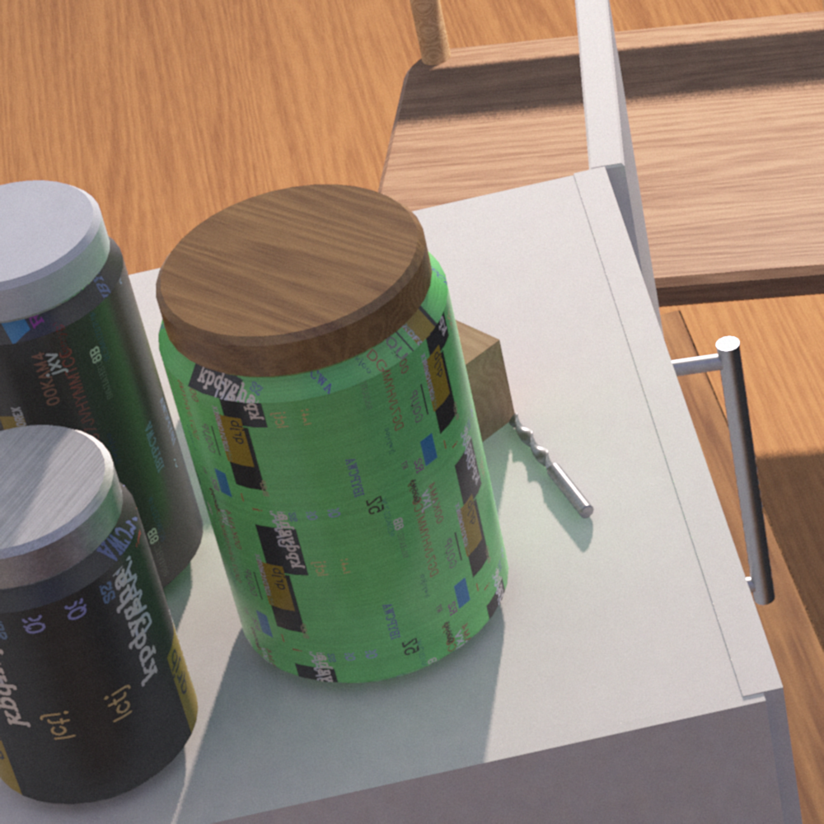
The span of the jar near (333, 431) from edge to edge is 8.8 centimetres.
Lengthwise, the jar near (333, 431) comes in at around 15.6 centimetres.
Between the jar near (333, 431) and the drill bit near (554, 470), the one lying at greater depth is the drill bit.
